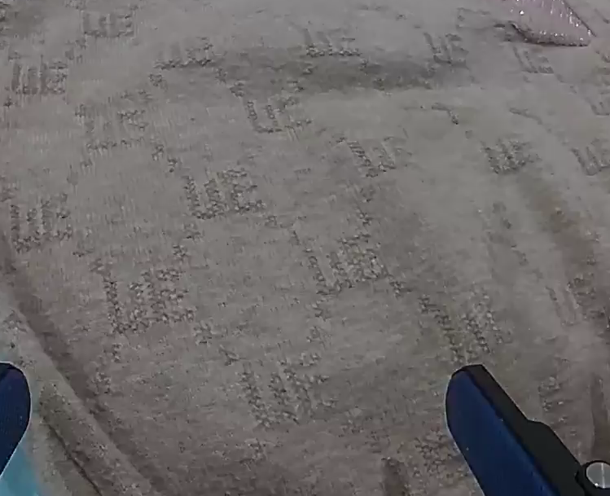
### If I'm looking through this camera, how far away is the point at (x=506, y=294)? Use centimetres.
16.3

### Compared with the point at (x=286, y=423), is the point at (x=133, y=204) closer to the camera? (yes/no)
no

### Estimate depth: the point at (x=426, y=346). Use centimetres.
15.2

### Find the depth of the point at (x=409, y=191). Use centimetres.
17.8

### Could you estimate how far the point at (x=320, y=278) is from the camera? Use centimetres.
15.9

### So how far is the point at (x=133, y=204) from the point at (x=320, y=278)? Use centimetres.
6.6

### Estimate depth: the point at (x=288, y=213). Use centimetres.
16.8

